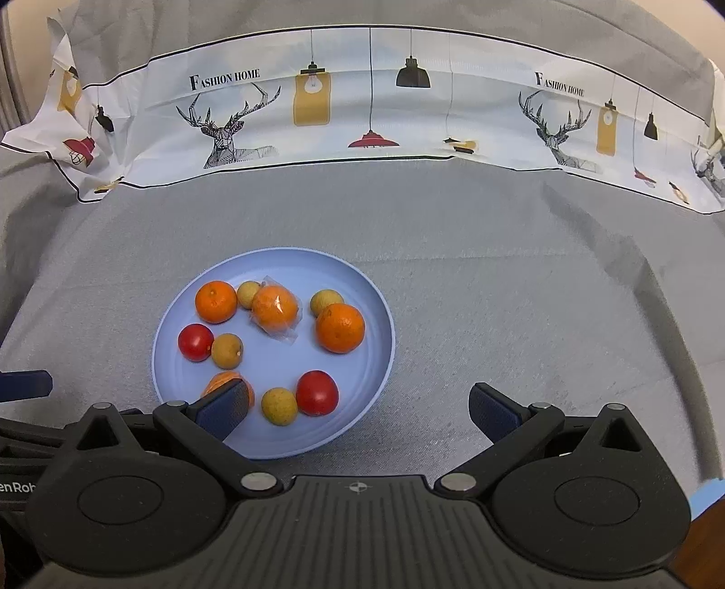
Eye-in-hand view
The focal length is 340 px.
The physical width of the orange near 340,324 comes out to 3.7 cm.
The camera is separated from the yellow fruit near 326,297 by 28.0 cm.
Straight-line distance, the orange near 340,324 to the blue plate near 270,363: 6.7 cm.
